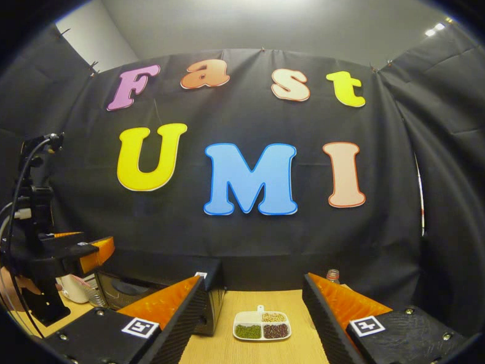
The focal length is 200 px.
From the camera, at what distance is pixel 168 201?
68.7 cm

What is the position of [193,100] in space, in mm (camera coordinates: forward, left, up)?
(786, 216, 410)

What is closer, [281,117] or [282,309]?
[282,309]

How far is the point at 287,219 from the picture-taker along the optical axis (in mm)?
666

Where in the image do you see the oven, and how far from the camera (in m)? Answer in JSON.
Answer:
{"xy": [125, 287], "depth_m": 0.350}

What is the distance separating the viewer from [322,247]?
642 mm

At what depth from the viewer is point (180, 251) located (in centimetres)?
64.8

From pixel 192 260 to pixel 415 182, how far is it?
3.178 ft

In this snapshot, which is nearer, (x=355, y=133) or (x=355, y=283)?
(x=355, y=283)

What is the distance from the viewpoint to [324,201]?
676mm

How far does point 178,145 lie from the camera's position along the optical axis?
0.73 metres

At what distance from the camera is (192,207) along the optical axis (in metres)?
0.68

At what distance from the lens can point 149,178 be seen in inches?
27.75

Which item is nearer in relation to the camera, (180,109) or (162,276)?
(162,276)

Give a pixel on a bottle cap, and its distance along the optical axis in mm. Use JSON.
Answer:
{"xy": [333, 273], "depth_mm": 380}

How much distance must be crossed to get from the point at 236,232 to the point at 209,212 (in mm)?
121

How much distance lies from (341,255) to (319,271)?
10.7cm

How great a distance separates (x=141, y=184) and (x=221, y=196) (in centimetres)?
32.9

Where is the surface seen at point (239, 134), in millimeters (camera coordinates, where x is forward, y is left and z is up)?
(736, 13, 205)
